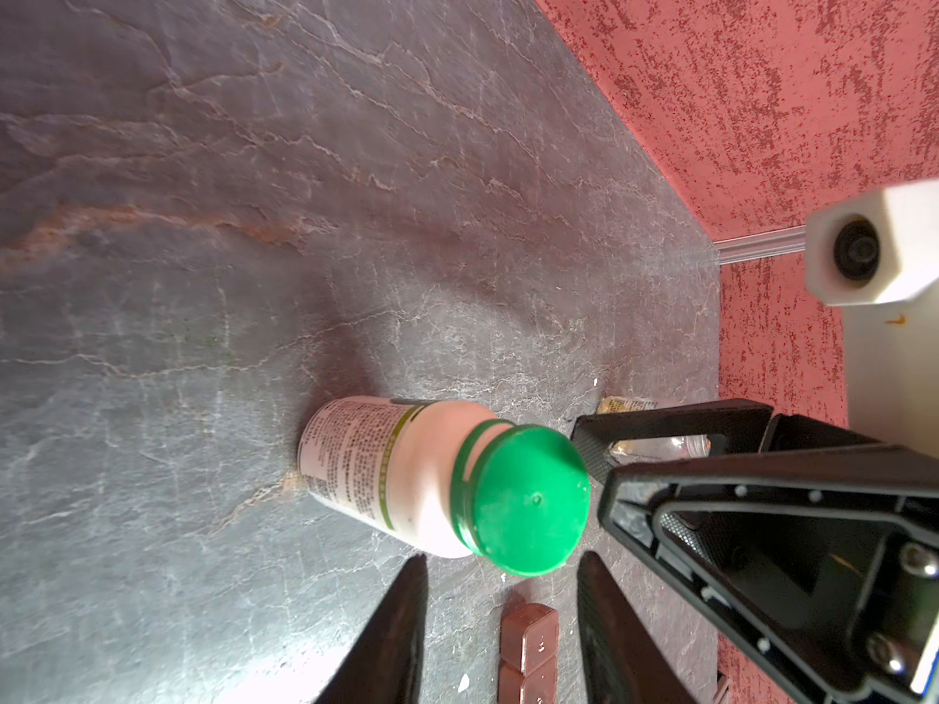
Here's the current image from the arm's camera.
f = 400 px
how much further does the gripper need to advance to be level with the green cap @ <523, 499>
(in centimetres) 2.0 centimetres
